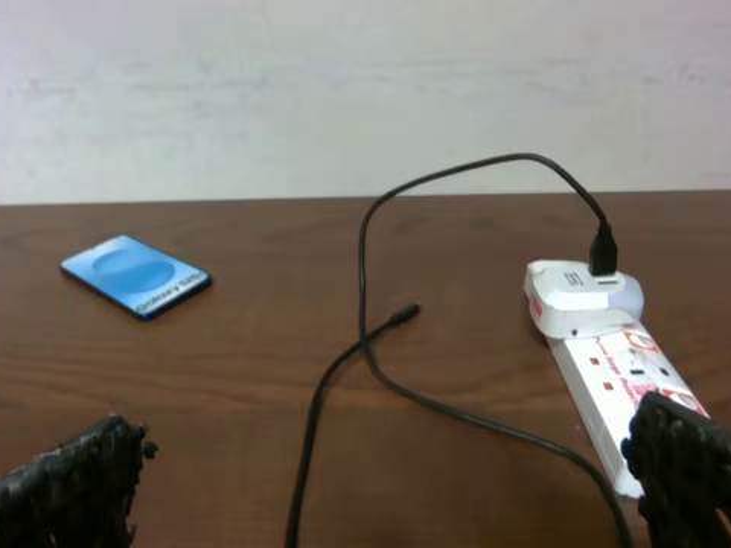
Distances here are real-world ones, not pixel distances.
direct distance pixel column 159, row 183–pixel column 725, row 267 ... 61.7 centimeters
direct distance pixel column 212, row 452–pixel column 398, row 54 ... 43.1 centimeters
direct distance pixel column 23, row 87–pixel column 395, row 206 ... 44.6 centimeters
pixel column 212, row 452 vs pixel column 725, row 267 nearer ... pixel column 212, row 452
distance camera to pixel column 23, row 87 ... 55.8 centimeters
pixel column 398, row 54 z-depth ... 52.6 centimeters
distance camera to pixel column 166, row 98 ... 55.9 centimeters
